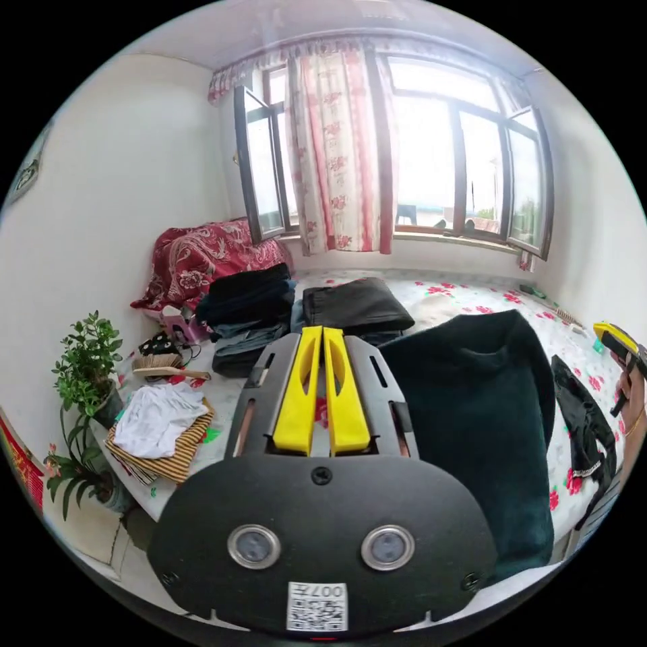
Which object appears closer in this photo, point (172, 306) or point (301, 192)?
point (172, 306)

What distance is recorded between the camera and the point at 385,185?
1239 mm

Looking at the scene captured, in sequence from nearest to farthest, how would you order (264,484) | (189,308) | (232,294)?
(264,484) → (232,294) → (189,308)

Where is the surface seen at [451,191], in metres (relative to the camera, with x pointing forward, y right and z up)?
(1.359, 1.280, 1.392)

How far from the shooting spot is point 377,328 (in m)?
0.60

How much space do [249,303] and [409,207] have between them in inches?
71.16

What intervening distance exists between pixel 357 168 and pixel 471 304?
53.96 inches

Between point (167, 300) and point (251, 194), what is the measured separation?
3.191 feet

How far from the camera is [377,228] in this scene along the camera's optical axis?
4.795 feet

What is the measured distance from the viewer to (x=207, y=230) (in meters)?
1.08

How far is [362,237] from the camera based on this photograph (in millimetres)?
1510

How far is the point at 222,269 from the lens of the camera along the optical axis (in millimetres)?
1112

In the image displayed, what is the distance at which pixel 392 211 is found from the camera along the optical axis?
1330 millimetres

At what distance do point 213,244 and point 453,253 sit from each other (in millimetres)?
1998

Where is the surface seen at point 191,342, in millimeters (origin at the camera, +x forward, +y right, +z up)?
(1057, -878, -86)

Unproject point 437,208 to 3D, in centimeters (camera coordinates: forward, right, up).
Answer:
(151.2, 114.9, 122.8)

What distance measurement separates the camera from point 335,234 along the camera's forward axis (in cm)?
157.0

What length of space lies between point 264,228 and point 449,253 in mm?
1674

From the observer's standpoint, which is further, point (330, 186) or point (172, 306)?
point (330, 186)

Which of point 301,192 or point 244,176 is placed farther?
point 301,192

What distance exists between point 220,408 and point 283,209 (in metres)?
1.80

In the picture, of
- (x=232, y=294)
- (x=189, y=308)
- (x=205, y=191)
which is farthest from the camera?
(x=205, y=191)

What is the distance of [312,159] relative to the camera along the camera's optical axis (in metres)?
1.17
